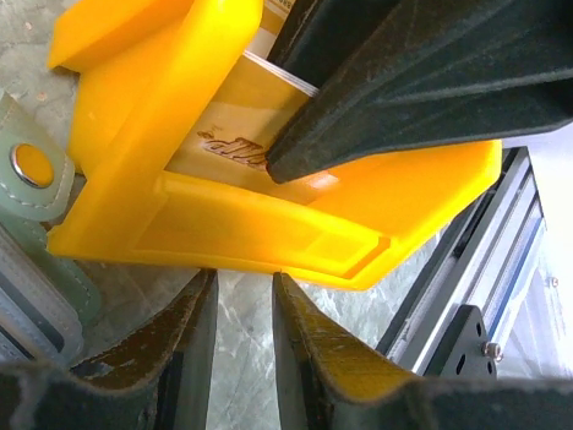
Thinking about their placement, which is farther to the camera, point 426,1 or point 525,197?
point 525,197

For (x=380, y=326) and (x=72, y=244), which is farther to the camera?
(x=380, y=326)

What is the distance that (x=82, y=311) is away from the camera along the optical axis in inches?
5.06

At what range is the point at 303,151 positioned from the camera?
0.12 meters

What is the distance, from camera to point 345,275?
0.17 m

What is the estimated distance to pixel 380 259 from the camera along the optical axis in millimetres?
161

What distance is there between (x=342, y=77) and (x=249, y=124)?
28mm

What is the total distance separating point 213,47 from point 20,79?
73 mm

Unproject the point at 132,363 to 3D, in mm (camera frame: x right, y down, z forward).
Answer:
(-26, 25, 78)

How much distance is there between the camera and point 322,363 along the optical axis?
0.08m

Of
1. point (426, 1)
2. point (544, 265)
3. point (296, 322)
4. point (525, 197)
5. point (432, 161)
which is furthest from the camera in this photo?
point (544, 265)

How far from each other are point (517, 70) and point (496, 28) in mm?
11

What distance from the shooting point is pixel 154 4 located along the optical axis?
0.09 metres

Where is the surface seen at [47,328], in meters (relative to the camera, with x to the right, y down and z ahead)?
(-0.054, 0.026, 0.103)

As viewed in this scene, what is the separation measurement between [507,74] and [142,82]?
0.254ft

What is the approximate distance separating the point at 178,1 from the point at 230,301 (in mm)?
113

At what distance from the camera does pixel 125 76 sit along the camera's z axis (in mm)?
105

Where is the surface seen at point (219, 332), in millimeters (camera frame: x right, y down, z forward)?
(-24, 42, 170)

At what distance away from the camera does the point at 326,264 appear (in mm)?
158

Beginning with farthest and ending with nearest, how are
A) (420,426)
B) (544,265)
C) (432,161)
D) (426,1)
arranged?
(544,265)
(432,161)
(426,1)
(420,426)

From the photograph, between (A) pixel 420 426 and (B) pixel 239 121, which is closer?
(A) pixel 420 426

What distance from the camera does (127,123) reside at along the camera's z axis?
89 mm

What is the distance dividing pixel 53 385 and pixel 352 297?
0.680ft
